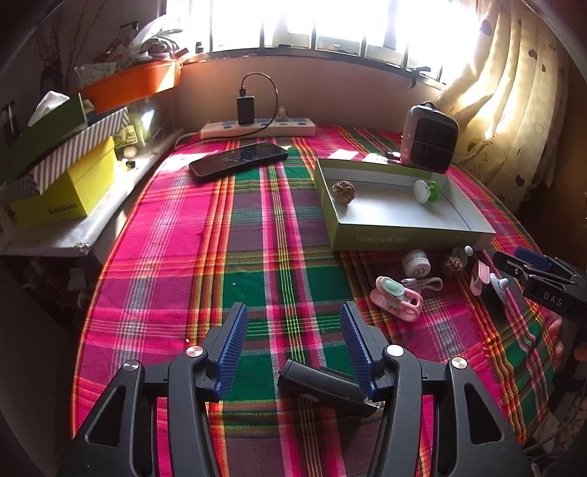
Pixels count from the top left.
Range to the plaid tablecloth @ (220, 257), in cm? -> 20.9 cm
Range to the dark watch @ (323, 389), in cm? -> 11.3 cm
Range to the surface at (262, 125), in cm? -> 42.8 cm
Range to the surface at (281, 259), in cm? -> 21.2 cm
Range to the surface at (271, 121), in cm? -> 42.0 cm
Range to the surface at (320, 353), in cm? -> 15.2 cm
